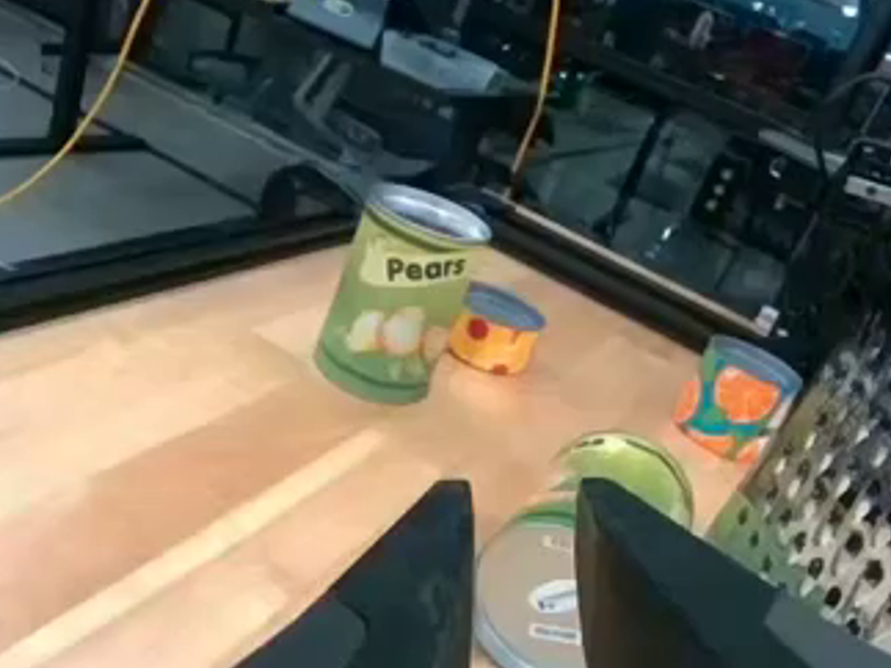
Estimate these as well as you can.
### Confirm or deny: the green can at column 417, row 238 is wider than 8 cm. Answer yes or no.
no

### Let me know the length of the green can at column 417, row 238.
11.1 cm

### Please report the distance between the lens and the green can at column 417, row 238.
43.2 cm

